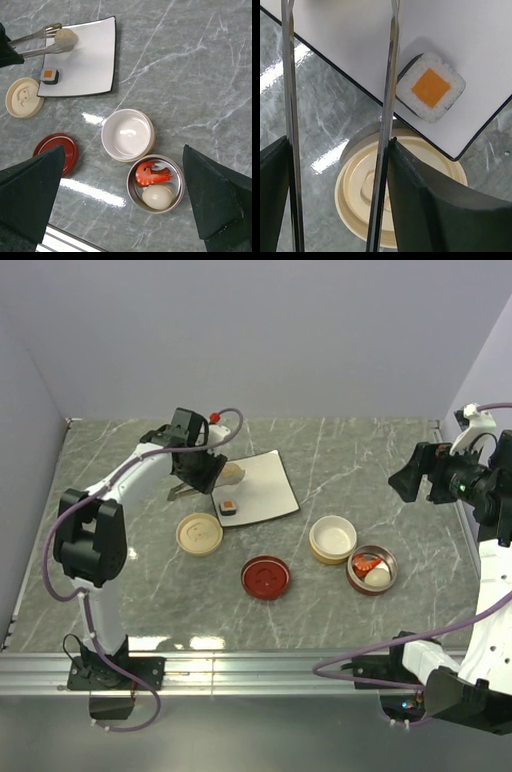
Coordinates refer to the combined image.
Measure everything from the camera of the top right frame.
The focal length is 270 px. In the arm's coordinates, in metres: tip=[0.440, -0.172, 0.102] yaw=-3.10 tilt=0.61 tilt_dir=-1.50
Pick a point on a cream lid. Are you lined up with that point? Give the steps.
Cream lid: at (428, 155)
Spot straight below the gripper: (346, 103)
Gap right in the image ≈ 0.071 m
Gap up in the image ≈ -0.043 m
Image right, in the arm's axes = (cos(yaw), sin(yaw)) = (cos(-3.10), sin(-3.10)) = (-0.999, -0.042)
Image up, in the arm's axes = (-sin(yaw), cos(yaw)) = (0.042, -0.999)
Move = gap right × image right + gap up × image up = 0.071 × (-0.999, -0.042) + (-0.043) × (0.042, -0.999) = (-0.073, 0.040) m
New position = tip + move = (0.440, -0.172) + (-0.073, 0.040) = (0.367, -0.132) m
Length of the move = √((-0.073)² + 0.040²) = 0.083 m
Lined up (within 0.02 m)? 0.083 ≥ 0.02, so no
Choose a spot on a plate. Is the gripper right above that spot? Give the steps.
Plate: at (503, 12)
Spot straight below the gripper: (346, 103)
Gap right in the image ≈ 0.115 m
Gap up in the image ≈ 0.074 m
Image right, in the arm's axes = (cos(yaw), sin(yaw)) = (cos(-3.10), sin(-3.10)) = (-0.999, -0.042)
Image up, in the arm's axes = (-sin(yaw), cos(yaw)) = (0.042, -0.999)
Move = gap right × image right + gap up × image up = 0.115 × (-0.999, -0.042) + 0.074 × (0.042, -0.999) = (-0.112, -0.079) m
New position = tip + move = (0.440, -0.172) + (-0.112, -0.079) = (0.328, -0.251) m
Length of the move = √((-0.112)² + (-0.079)²) = 0.137 m
Lined up (within 0.02 m)? 0.137 ≥ 0.02, so no
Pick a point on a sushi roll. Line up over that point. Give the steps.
Sushi roll: at (431, 86)
Spot straight below the gripper: (346, 103)
Gap right in the image ≈ 0.061 m
Gap up in the image ≈ 0.022 m
Image right, in the arm's axes = (cos(yaw), sin(yaw)) = (cos(-3.10), sin(-3.10)) = (-0.999, -0.042)
Image up, in the arm's axes = (-sin(yaw), cos(yaw)) = (0.042, -0.999)
Move = gap right × image right + gap up × image up = 0.061 × (-0.999, -0.042) + 0.022 × (0.042, -0.999) = (-0.060, -0.025) m
New position = tip + move = (0.440, -0.172) + (-0.060, -0.025) = (0.380, -0.197) m
Length of the move = √((-0.060)² + (-0.025)²) = 0.065 m
Lined up before moving (within 0.02 m)? 0.065 ≥ 0.02, so no
